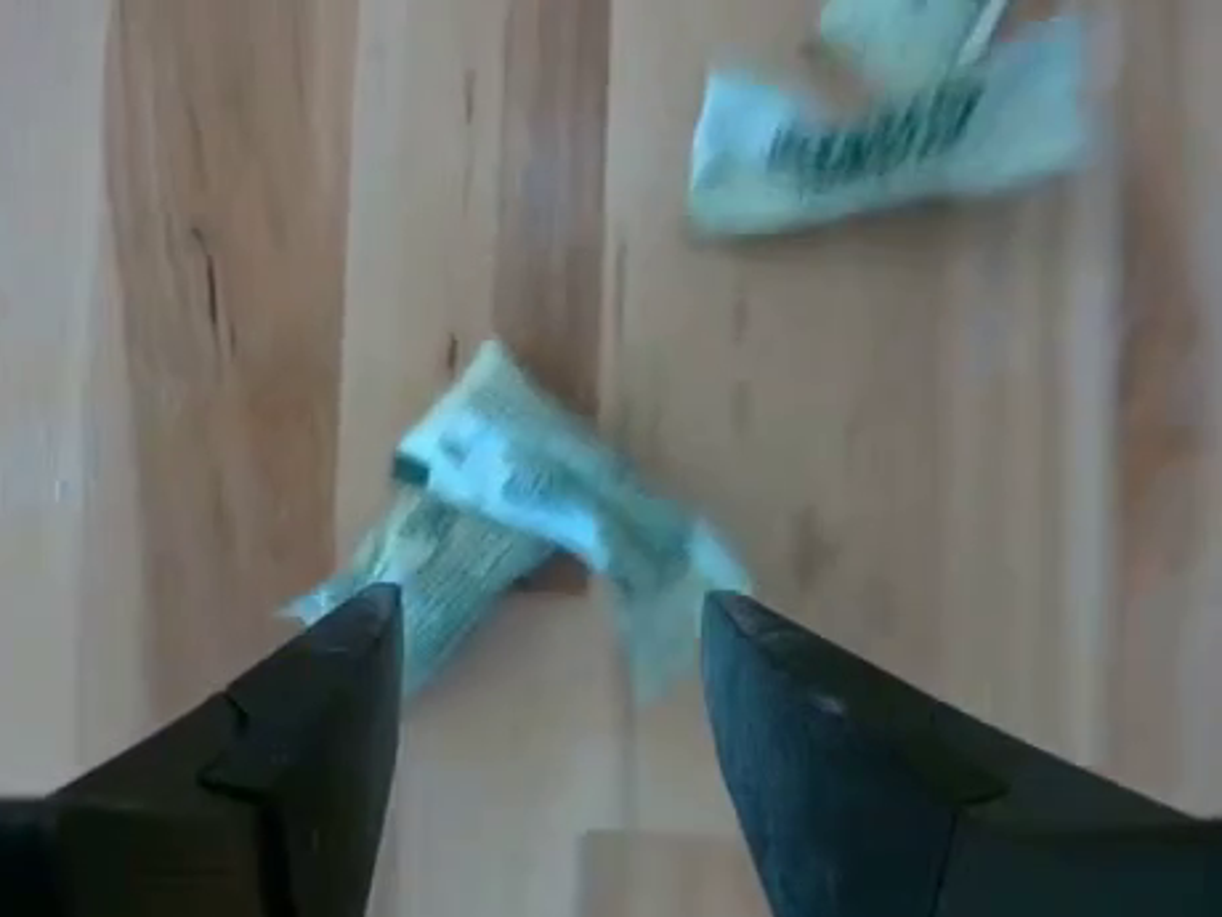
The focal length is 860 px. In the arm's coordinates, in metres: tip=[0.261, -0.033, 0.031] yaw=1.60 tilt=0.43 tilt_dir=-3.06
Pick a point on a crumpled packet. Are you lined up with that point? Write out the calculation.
Crumpled packet: at (522, 506)
Spot straight below the gripper: (552, 617)
Gap right in the image ≈ -0.006 m
Gap up in the image ≈ 0.017 m
Image right, in the arm's axes = (cos(yaw), sin(yaw)) = (cos(1.60), sin(1.60)) = (-0.029, 1.000)
Image up, in the arm's axes = (-sin(yaw), cos(yaw)) = (-1.000, -0.029)
Move = gap right · image right + gap up · image up = -0.006 · (-0.029, 1.000) + 0.017 · (-1.000, -0.029) = (-0.017, -0.006) m
New position = tip + move = (0.261, -0.033) + (-0.017, -0.006) = (0.244, -0.039) m
Distance to move = √((-0.017)² + (-0.006)²) = 0.018 m
Lined up (within 0.02 m)? 0.018 < 0.02, so yes
